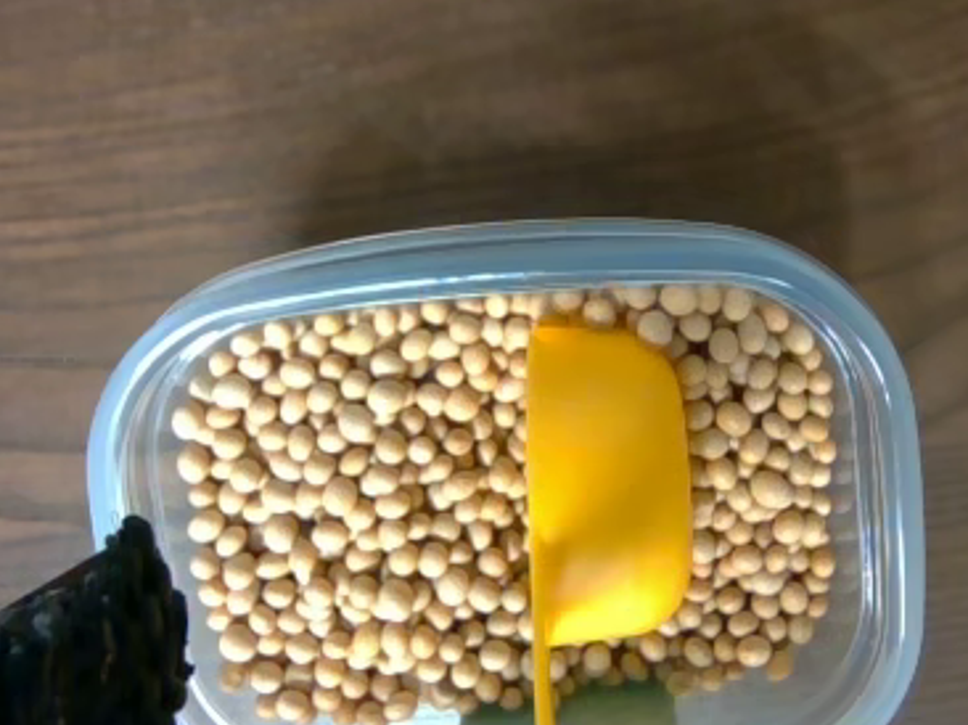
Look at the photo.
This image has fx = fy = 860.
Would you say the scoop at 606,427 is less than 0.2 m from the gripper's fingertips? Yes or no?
yes
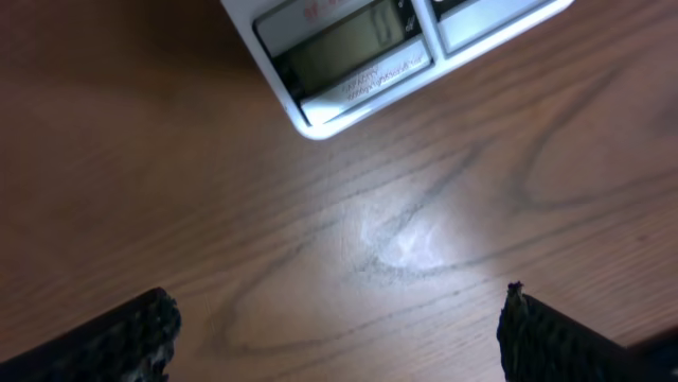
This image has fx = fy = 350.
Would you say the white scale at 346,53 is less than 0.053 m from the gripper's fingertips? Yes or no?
no
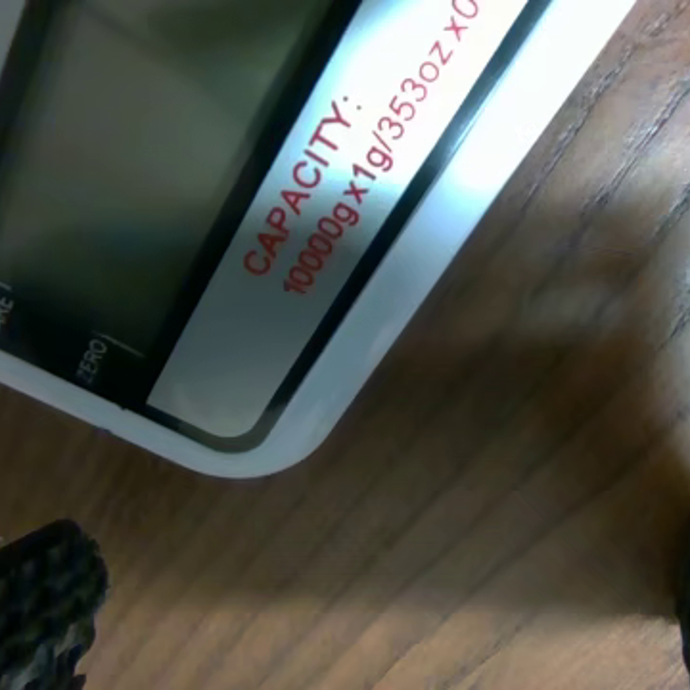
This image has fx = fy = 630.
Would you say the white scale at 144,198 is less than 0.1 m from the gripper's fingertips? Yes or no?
yes
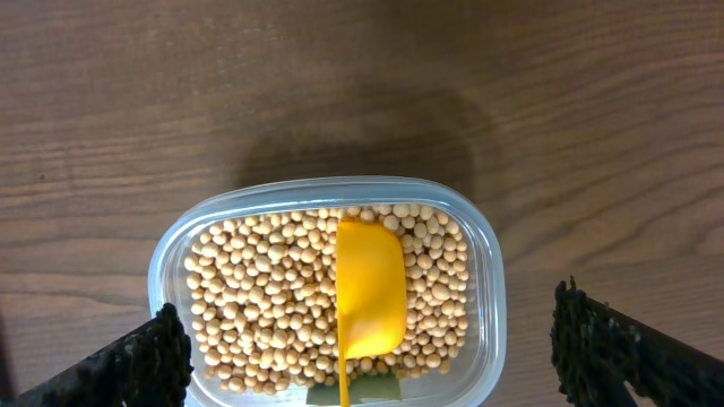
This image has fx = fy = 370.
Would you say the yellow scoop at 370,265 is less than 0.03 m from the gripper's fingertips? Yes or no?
no
